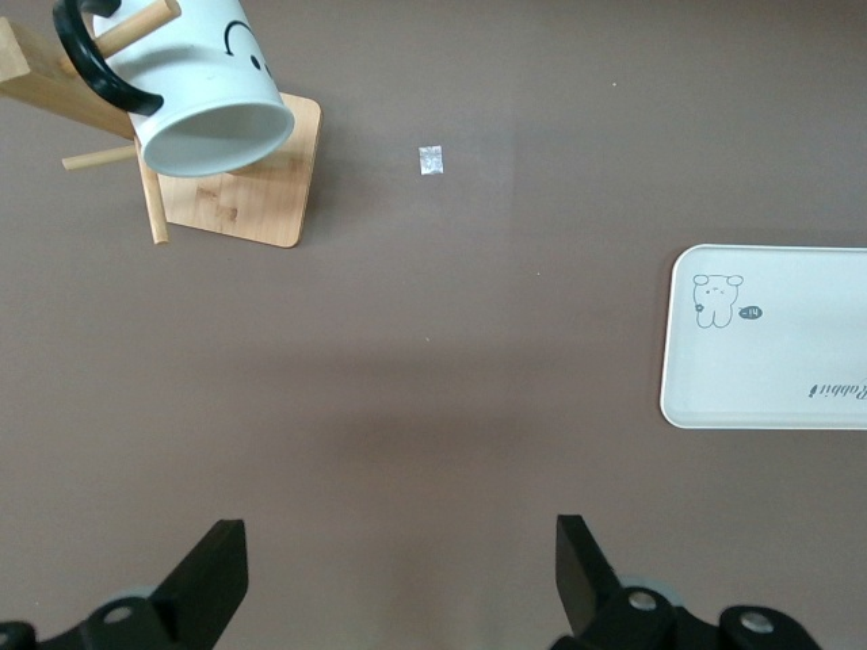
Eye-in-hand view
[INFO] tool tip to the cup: 26 centimetres
